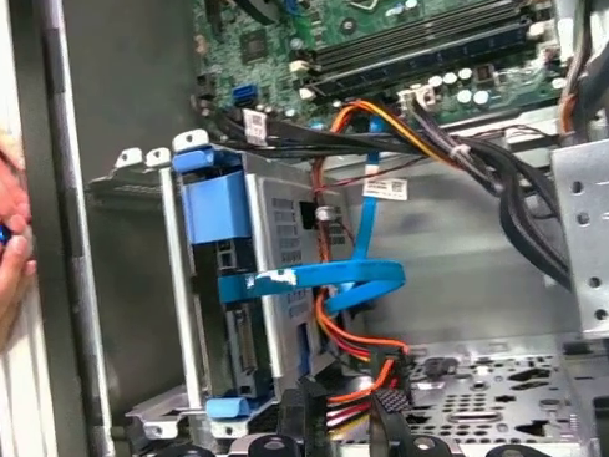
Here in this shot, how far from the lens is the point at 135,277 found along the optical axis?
11.01 inches

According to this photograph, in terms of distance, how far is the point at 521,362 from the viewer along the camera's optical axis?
290mm

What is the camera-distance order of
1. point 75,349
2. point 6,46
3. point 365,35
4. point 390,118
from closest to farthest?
point 75,349 → point 390,118 → point 365,35 → point 6,46

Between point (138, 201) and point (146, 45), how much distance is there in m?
0.11

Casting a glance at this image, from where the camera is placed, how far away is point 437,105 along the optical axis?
30.9 cm

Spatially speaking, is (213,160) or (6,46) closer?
(213,160)

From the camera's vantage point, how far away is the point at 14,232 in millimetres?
458

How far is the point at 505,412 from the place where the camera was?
21.5 cm

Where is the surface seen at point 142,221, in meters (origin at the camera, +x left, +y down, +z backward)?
(0.097, -0.005, -0.297)

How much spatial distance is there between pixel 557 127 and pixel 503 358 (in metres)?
0.14

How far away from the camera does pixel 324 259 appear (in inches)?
10.87

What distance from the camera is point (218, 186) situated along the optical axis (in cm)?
21.0

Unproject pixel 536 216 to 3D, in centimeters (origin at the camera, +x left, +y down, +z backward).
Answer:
(-10.4, -0.6, -22.0)

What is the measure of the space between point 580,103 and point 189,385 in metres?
0.22

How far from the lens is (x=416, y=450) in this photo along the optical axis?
0.372ft

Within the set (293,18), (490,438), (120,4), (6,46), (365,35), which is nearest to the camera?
(490,438)

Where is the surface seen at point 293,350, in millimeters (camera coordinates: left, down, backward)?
(5, 56, -226)

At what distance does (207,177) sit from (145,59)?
0.15 meters

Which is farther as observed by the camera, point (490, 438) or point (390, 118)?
point (390, 118)

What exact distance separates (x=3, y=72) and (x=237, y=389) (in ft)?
1.48

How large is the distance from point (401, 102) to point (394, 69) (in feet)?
0.07

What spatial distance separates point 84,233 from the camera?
0.23m

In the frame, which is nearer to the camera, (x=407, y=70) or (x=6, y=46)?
(x=407, y=70)
